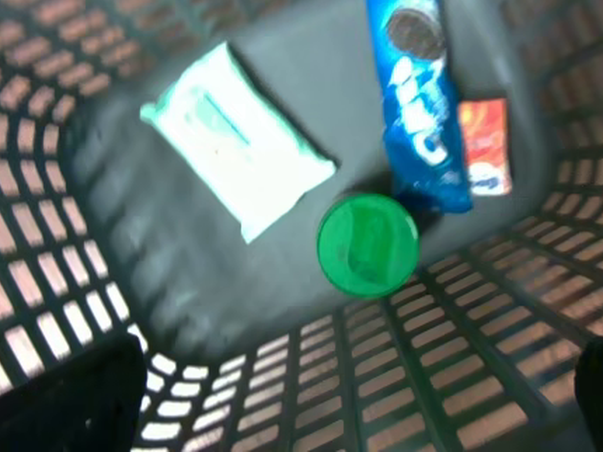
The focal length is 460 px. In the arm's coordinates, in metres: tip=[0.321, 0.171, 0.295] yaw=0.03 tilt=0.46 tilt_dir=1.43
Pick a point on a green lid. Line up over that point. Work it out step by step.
Green lid: at (369, 247)
Going straight down, the gripper lands at: (329, 251)
Error right in the image ≈ 0.025 m
Error up in the image ≈ 0.002 m
Image right, in the arm's axes = (cos(yaw), sin(yaw)) = (cos(0.03), sin(0.03)) = (1.000, 0.030)
Image up, in the arm's axes = (-sin(yaw), cos(yaw)) = (-0.030, 1.000)
Move = error right × image right + error up × image up = 0.025 × (1.000, 0.030) + 0.002 × (-0.030, 1.000) = (0.025, 0.003) m
Target = tip + move = (0.321, 0.171) + (0.025, 0.003) = (0.346, 0.174) m
Distance to move = √(0.025² + 0.003²) = 0.025 m
Already lined up (within 0.02 m)? 0.025 ≥ 0.02, so no
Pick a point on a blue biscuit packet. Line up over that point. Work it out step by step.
Blue biscuit packet: at (421, 136)
Going straight down, the gripper lands at: (329, 251)
Error right in the image ≈ 0.068 m
Error up in the image ≈ 0.080 m
Image right, in the arm's axes = (cos(yaw), sin(yaw)) = (cos(0.03), sin(0.03)) = (1.000, 0.030)
Image up, in the arm's axes = (-sin(yaw), cos(yaw)) = (-0.030, 1.000)
Move = error right × image right + error up × image up = 0.068 × (1.000, 0.030) + 0.080 × (-0.030, 1.000) = (0.066, 0.082) m
Target = tip + move = (0.321, 0.171) + (0.066, 0.082) = (0.387, 0.253) m
Distance to move = √(0.066² + 0.082²) = 0.105 m
Already lined up (within 0.02 m)? 0.105 ≥ 0.02, so no
